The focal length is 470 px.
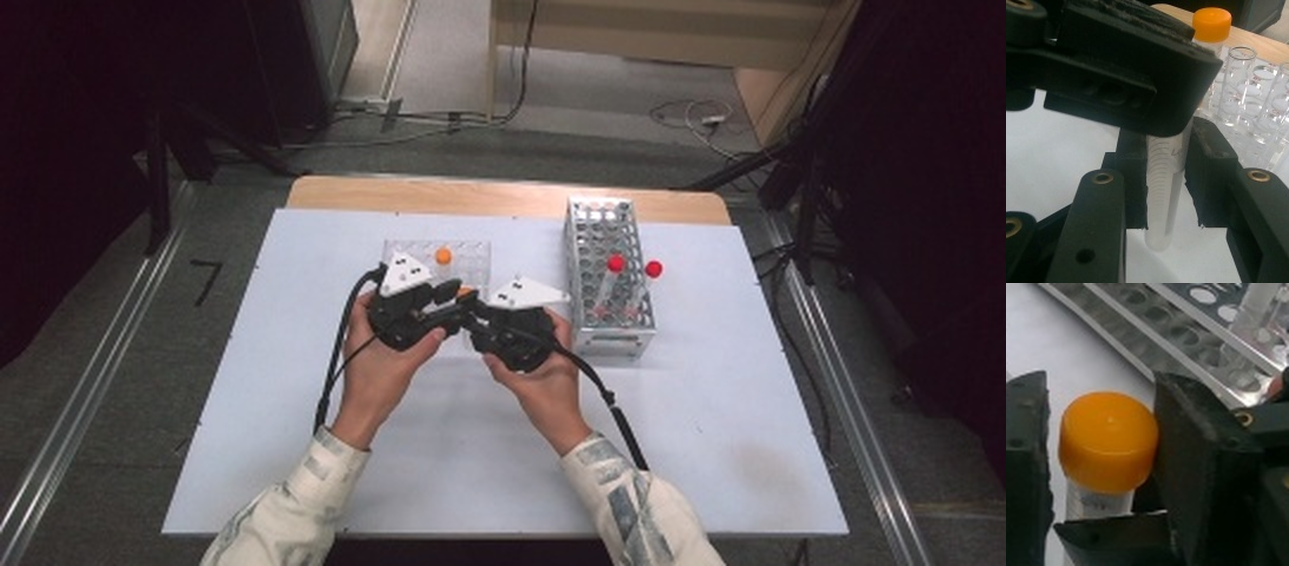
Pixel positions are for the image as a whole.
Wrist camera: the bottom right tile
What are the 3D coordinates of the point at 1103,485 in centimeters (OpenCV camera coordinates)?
(-1.0, 1.3, 9.9)

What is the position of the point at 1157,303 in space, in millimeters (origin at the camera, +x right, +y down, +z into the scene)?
(5, -78, 304)

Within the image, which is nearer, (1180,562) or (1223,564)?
(1223,564)

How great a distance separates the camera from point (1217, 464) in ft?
0.248

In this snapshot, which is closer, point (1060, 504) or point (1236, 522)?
point (1236, 522)

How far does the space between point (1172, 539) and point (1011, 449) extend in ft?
0.144

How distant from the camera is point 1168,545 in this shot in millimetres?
102

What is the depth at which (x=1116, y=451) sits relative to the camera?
0.314 feet

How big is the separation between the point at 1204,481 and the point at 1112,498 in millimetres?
32

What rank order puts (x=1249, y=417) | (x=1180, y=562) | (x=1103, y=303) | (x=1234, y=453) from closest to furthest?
(x=1234, y=453), (x=1180, y=562), (x=1249, y=417), (x=1103, y=303)

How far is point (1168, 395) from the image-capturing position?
0.098 m

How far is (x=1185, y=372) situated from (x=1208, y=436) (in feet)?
0.735

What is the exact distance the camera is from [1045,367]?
0.309m

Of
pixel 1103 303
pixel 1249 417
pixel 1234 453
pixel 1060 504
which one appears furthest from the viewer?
pixel 1103 303

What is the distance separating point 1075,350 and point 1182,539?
0.819 ft

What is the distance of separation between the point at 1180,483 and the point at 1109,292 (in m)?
0.244

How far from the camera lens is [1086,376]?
314 millimetres

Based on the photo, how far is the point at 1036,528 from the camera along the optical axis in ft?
0.263

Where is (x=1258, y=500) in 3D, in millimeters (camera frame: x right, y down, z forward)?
(16, 11, 76)

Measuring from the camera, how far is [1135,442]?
98mm

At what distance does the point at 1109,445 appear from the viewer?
9.6cm

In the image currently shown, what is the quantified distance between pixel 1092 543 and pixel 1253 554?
0.039 metres

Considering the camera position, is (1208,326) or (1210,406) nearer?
(1210,406)
